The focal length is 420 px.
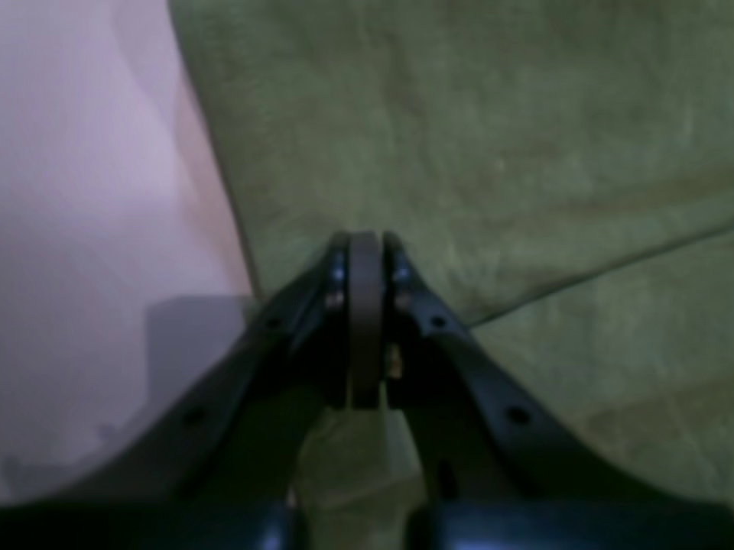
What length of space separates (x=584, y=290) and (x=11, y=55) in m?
0.191

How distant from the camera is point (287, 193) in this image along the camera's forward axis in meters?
0.128

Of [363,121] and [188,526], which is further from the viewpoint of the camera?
[363,121]

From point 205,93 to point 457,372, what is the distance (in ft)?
0.343

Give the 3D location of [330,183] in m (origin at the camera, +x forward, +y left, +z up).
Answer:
(0.130, 0.011, 0.028)

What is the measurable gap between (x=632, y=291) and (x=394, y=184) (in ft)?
0.298

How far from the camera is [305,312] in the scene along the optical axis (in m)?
0.090

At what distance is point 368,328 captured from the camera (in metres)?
0.097

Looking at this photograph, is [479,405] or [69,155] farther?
[69,155]

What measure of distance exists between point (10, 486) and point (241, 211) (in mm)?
129

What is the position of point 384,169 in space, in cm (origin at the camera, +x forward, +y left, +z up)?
(13.3, -0.6, 3.4)

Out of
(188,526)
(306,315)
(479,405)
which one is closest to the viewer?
(188,526)

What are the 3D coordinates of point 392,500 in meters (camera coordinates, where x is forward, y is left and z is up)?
(0.135, -0.008, -0.074)

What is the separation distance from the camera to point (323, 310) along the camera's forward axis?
0.093 m

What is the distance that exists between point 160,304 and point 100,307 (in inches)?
0.76

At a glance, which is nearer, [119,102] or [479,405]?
[479,405]

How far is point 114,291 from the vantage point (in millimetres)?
128

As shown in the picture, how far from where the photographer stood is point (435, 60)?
0.422 ft

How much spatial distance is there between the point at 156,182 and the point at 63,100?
0.034 m

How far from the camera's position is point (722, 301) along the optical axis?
0.485 ft

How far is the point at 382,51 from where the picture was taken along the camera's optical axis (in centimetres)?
12.6

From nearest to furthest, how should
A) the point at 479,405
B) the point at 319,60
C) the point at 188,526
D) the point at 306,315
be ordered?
the point at 188,526
the point at 479,405
the point at 306,315
the point at 319,60

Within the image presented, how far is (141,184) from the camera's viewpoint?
122 mm
